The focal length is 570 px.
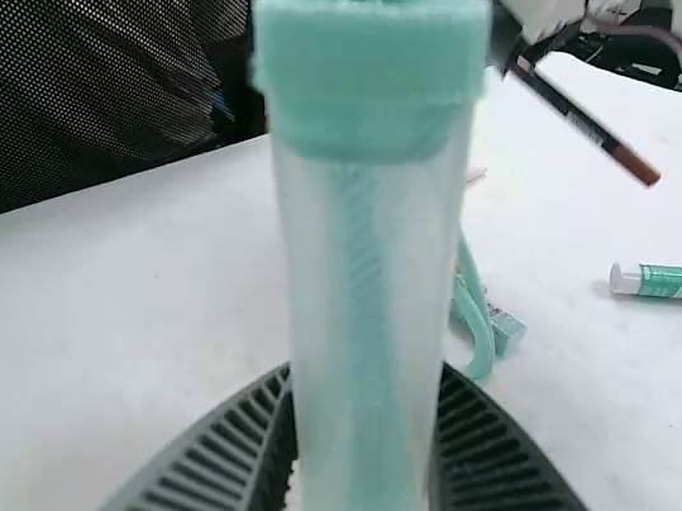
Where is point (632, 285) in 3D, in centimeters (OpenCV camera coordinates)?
(17.7, 1.8, 34.7)

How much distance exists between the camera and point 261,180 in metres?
0.457

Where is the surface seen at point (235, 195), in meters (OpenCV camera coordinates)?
(-0.081, -0.046, 0.442)

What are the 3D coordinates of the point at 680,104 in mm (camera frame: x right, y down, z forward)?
(339, -151, 572)

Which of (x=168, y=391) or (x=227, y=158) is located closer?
(x=168, y=391)

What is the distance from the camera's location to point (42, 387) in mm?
313

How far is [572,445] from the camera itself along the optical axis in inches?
10.51

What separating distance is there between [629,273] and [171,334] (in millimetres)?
277

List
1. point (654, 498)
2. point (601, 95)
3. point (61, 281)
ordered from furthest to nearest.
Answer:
1. point (601, 95)
2. point (61, 281)
3. point (654, 498)

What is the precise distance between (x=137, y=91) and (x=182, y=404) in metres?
0.340

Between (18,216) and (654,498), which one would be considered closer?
(654,498)

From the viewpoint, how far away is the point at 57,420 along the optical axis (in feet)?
0.966

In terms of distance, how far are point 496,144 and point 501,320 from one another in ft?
0.806

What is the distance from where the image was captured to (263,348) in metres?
0.317

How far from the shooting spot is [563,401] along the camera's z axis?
0.946 ft

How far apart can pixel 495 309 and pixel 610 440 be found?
9.5 cm

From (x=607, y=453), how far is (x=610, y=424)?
1.8cm

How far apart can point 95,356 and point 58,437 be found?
53 mm

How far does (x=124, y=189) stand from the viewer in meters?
0.467

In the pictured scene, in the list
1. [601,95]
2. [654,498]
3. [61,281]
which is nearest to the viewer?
[654,498]

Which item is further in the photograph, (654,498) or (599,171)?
(599,171)

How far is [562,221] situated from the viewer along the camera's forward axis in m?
0.421

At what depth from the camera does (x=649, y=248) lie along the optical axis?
39.3 cm
